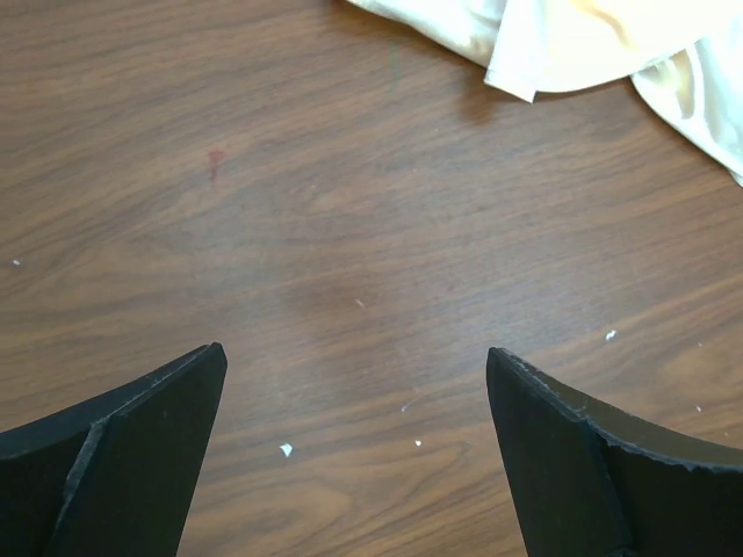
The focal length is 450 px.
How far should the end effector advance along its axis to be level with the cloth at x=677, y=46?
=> 8.7 inches.
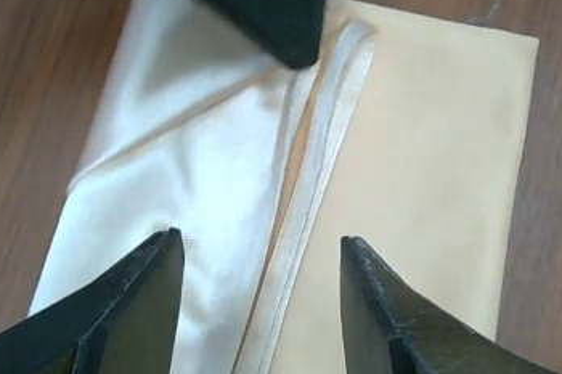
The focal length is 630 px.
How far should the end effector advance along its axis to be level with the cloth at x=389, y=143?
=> 3.0 inches.
